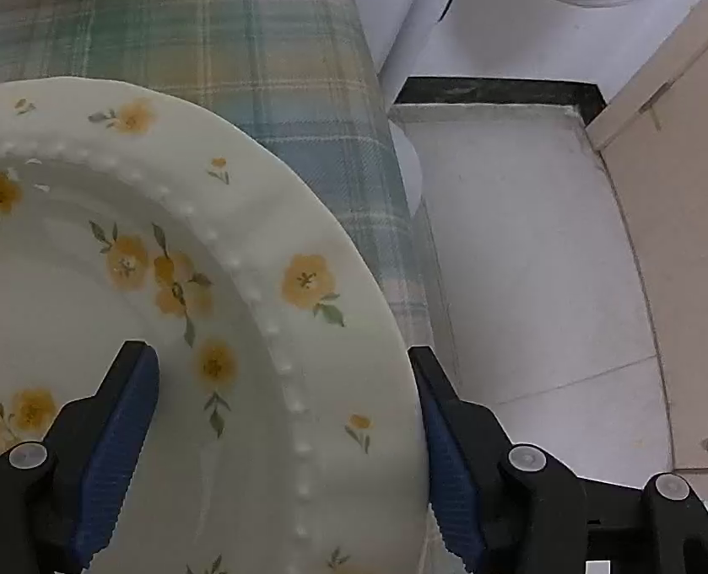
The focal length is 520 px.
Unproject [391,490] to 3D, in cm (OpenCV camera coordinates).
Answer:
(0.8, 4.0, 9.6)

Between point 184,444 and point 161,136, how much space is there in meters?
0.074

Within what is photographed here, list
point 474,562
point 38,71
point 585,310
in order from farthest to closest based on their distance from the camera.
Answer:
point 585,310 → point 38,71 → point 474,562

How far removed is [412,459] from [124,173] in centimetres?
8.9

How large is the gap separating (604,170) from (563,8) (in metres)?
0.460

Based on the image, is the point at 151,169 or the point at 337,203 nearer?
the point at 151,169

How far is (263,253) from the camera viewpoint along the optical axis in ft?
0.351

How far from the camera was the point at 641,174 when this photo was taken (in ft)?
3.307

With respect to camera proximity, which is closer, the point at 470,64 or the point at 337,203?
the point at 337,203

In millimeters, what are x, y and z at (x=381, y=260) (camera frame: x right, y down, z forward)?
(9, -8, 172)

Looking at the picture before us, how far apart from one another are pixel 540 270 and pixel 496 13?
51.3 centimetres

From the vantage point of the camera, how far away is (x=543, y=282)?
3.362 feet

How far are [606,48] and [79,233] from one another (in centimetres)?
111.8

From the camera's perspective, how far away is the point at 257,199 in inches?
4.38

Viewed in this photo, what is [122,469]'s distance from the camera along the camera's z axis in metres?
0.087

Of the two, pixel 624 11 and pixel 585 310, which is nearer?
pixel 624 11

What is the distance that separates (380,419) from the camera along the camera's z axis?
0.099m

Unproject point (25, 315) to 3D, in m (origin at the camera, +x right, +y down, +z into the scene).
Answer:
(-0.086, 0.010, 0.118)

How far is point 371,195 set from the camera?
17.7cm

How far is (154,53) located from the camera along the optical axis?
175mm

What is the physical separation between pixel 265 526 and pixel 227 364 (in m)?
0.037

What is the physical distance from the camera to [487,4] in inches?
30.48

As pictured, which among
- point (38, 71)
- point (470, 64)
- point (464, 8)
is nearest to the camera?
point (38, 71)
